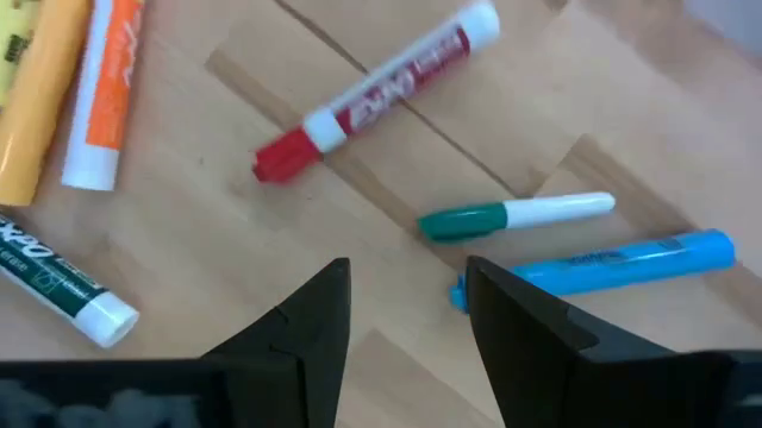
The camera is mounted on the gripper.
gripper-frame up/down to the red marker @ 375,88: 5 cm up.
the red marker @ 375,88 horizontal side vs hand: Left.
the red marker @ 375,88 ahead of fingertips along the gripper's pointing direction: 8 cm.
